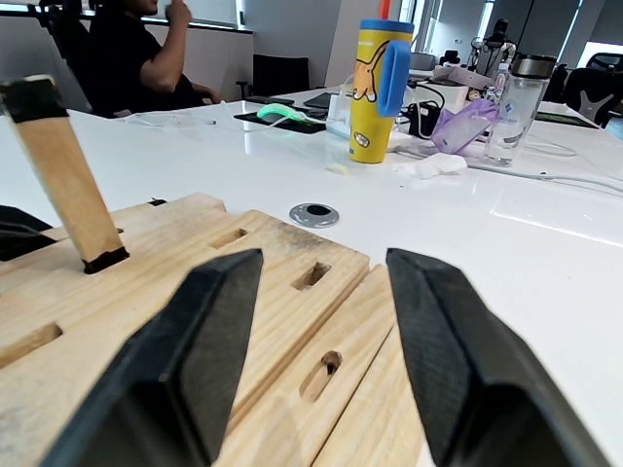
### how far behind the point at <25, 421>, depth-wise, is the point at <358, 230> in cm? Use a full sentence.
Measured from the camera, the point at <358, 230> sits behind the point at <25, 421> by 20.2 centimeters.

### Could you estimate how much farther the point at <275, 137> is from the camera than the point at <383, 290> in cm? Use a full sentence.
Along the depth axis, the point at <275, 137> lies beyond the point at <383, 290> by 42.1 centimeters.

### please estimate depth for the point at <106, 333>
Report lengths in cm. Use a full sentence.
Looking through the camera, the point at <106, 333> is about 16.1 centimeters away.

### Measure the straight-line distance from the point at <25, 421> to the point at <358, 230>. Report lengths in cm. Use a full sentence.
Measured point to point, the point at <25, 421> and the point at <358, 230> are 27.9 centimeters apart.

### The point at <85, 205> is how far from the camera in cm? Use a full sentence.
In camera coordinates, the point at <85, 205> has a depth of 18.6 centimeters.

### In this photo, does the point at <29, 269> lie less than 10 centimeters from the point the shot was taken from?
no

